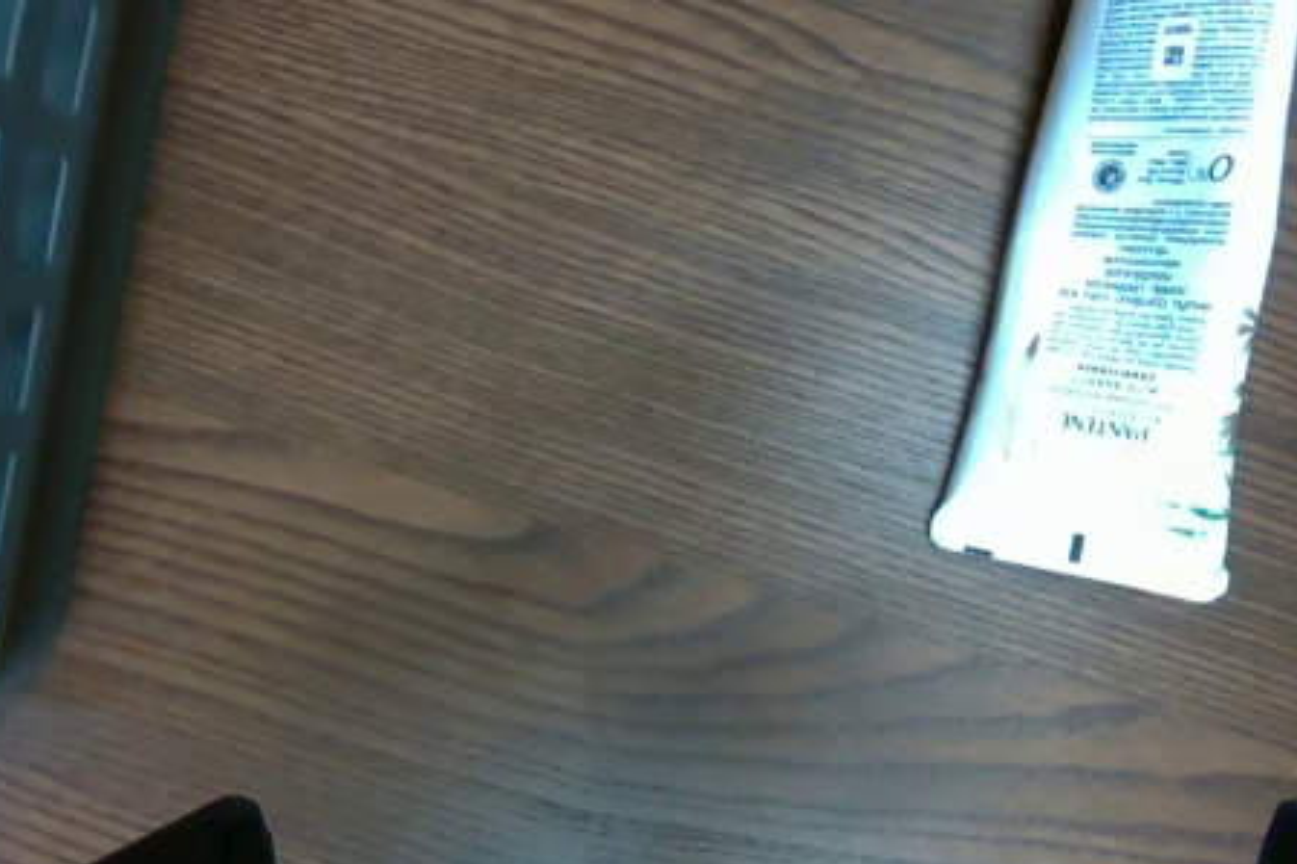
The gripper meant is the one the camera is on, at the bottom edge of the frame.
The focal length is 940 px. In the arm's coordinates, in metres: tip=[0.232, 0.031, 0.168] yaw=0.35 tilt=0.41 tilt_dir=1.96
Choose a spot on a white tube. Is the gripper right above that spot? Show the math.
White tube: at (1087, 492)
Spot straight below the gripper: (757, 610)
Offset right in the picture ≈ 0.084 m
Offset up in the picture ≈ 0.035 m
Picture right, in the arm's axes = (cos(yaw), sin(yaw)) = (cos(0.35), sin(0.35)) = (0.939, 0.343)
Picture up, in the arm's axes = (-sin(yaw), cos(yaw)) = (-0.343, 0.939)
Move = offset right × picture right + offset up × picture up = 0.084 × (0.939, 0.343) + 0.035 × (-0.343, 0.939) = (0.067, 0.062) m
New position = tip + move = (0.232, 0.031) + (0.067, 0.062) = (0.299, 0.093) m
Length of the move = √(0.067² + 0.062²) = 0.091 m
Lined up (within 0.02 m)? 0.091 ≥ 0.02, so no
